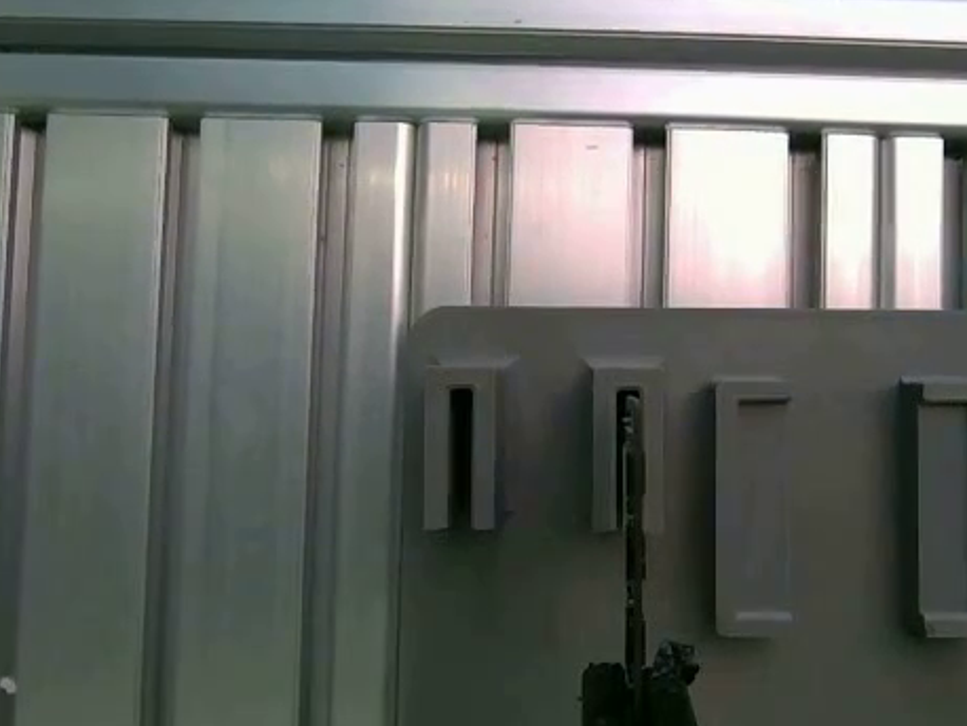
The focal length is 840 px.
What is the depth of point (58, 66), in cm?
20.9
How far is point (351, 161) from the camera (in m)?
0.211
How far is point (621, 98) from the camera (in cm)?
21.0
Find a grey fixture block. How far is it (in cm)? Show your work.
Pixel: (949, 414)
Edge pixels: (950, 378), (950, 638)
Span in pixels = 638 - 378 = 260 px
True span ≈ 5.9 cm
Distance from the camera = focal length × true span / span in pixels = 840 × 5.9 / 260 = 19.1 cm
